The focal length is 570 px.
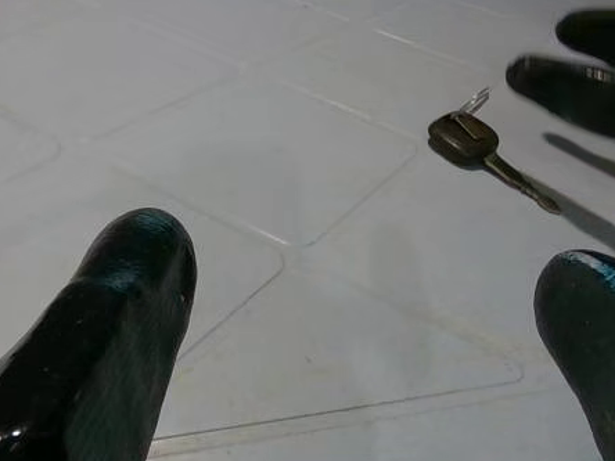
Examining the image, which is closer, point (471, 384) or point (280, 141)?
point (471, 384)

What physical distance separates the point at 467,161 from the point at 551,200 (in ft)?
0.15

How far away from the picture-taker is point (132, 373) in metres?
0.07

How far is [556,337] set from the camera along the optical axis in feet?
0.31

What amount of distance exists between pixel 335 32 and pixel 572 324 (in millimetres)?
324

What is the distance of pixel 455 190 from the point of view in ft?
0.86

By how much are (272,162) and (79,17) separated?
17.1 centimetres

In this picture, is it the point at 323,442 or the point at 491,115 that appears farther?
the point at 491,115

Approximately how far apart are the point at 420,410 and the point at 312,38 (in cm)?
26.5

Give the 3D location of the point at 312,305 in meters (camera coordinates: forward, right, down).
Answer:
(0.200, 0.002, 0.027)

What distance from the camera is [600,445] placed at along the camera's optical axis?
0.272 feet

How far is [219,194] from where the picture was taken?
237 millimetres

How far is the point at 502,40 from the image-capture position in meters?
0.41

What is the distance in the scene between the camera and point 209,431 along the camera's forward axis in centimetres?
16.1

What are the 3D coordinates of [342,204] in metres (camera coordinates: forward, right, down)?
(0.244, 0.016, -0.011)

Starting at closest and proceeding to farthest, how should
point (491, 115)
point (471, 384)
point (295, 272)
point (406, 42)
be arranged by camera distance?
point (471, 384) < point (295, 272) < point (491, 115) < point (406, 42)

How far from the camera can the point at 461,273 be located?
0.22m

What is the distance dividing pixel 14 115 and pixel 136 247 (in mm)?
208

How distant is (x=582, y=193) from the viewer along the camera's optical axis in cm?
27.8

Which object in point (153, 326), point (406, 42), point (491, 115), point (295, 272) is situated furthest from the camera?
point (406, 42)

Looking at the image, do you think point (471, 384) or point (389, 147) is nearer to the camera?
point (471, 384)

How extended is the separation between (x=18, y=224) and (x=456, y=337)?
16.5cm

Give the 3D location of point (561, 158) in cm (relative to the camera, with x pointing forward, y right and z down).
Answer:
(29.9, 13.9, -3.9)
